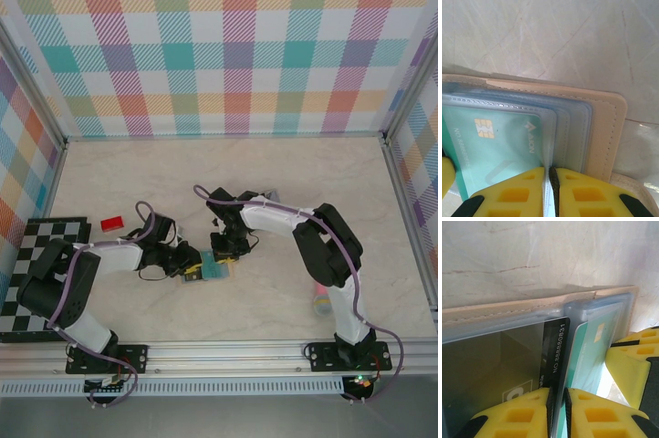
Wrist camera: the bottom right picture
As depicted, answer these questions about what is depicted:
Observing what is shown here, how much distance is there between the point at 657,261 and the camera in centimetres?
14.2

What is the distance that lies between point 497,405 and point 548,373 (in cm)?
2.7

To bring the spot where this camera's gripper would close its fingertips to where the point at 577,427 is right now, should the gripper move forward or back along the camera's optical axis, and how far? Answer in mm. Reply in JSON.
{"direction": "back", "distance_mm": 37}

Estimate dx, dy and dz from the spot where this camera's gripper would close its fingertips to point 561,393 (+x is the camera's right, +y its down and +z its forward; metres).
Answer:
(0.001, -0.001, 0.002)

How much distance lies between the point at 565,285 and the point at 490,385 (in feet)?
0.172

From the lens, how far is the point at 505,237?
56 millimetres

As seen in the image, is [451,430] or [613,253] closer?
[451,430]

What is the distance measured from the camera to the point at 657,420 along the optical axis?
0.098 metres

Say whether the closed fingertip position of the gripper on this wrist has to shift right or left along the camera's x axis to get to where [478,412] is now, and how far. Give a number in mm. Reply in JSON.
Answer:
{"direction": "left", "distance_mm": 31}

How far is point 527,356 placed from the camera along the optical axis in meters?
0.072

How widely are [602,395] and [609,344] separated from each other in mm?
73

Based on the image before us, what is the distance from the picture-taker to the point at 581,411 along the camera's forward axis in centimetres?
6.4

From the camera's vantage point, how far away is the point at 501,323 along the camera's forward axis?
6.2 centimetres

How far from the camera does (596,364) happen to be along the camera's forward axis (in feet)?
0.383

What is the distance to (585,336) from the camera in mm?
89

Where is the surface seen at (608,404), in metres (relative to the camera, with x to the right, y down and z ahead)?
(0.023, 0.030, 0.068)

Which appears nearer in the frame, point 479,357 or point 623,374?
point 479,357

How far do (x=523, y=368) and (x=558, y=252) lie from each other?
0.161 feet

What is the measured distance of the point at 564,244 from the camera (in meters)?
0.072

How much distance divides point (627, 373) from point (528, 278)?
0.266ft

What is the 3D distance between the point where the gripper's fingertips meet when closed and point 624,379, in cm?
4.5

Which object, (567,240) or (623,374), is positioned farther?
(623,374)

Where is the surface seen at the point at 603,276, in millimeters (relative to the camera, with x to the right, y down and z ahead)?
(30, -30, 99)

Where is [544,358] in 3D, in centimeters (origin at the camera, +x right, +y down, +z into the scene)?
(-0.3, 1.3, 7.9)

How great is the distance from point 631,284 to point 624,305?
1.9 centimetres
